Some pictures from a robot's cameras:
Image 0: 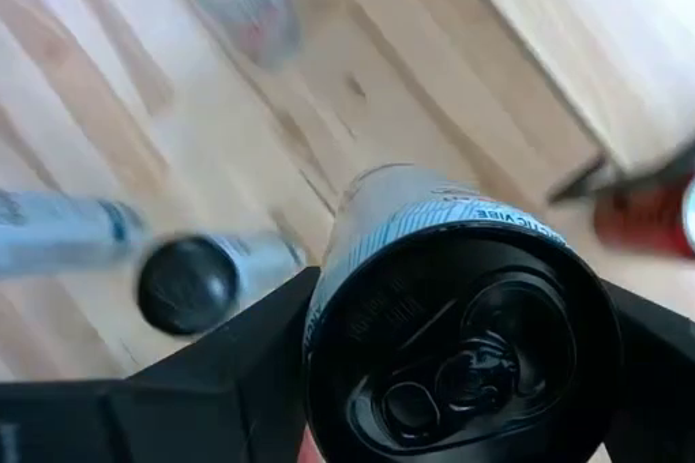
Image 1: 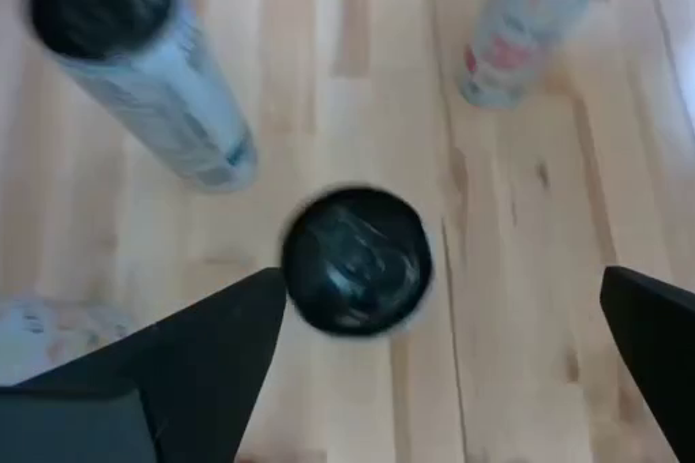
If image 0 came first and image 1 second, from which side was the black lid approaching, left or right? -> left
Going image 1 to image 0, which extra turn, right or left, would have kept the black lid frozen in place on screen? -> left
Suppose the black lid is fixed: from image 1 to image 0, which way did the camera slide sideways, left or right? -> right
